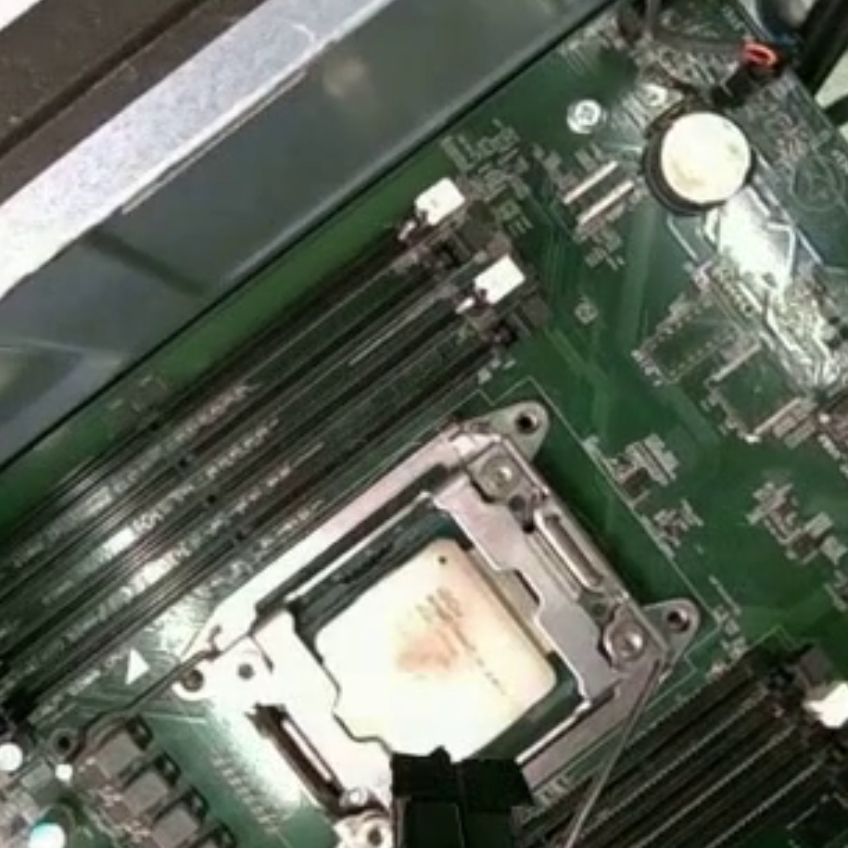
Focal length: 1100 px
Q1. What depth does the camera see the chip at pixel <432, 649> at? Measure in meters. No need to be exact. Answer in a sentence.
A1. Seen from the camera, the chip at pixel <432, 649> lies at a depth of 0.24 meters.

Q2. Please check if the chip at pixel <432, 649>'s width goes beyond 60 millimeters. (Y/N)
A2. N.

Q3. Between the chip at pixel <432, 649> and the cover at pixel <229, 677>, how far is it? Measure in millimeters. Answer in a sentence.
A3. The cover at pixel <229, 677> and the chip at pixel <432, 649> sit about 45 millimeters from each other.

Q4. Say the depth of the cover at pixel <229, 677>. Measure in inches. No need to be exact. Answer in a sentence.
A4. Looking through the camera, the cover at pixel <229, 677> is about 10 inches away.

